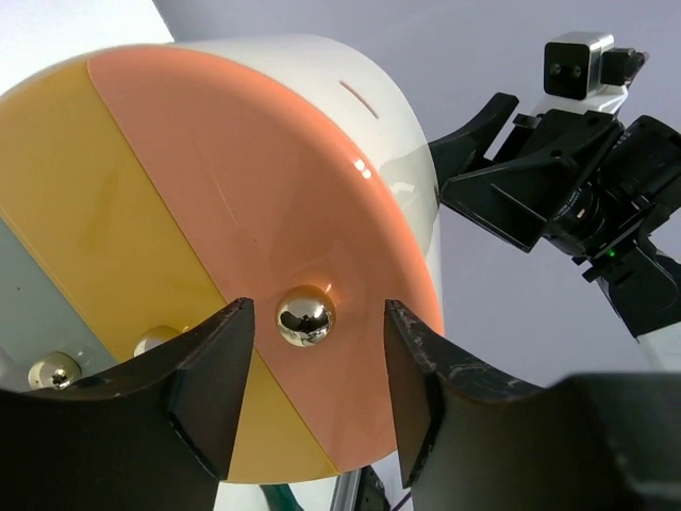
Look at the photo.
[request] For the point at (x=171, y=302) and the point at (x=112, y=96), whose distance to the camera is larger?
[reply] point at (x=171, y=302)
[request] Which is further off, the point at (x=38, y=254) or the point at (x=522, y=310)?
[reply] point at (x=522, y=310)
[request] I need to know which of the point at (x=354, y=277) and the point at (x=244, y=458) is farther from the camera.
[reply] point at (x=244, y=458)
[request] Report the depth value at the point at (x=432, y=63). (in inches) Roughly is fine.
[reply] 19
